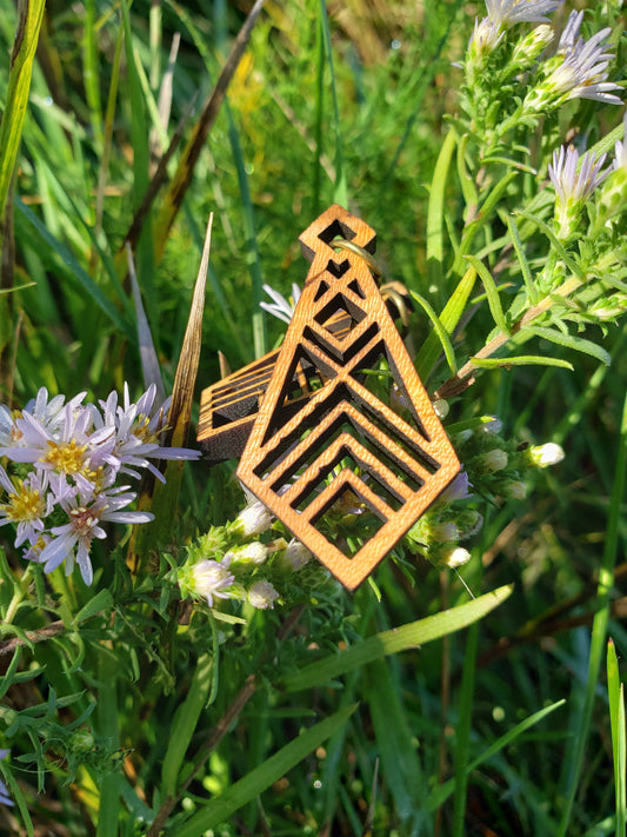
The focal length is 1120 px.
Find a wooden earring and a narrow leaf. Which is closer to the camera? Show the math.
Wooden earring: at (340, 410), depth ≈ 15.8 cm
Narrow leaf: at (439, 210), depth ≈ 19.2 cm
Comparison: 15.8 < 19.2
Closer: wooden earring
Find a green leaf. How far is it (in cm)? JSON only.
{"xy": [397, 642], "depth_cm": 18.5}
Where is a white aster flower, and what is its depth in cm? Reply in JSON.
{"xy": [86, 530], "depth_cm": 16.1}
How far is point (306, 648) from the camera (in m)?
0.195
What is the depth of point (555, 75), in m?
0.171
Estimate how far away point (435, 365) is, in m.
0.177
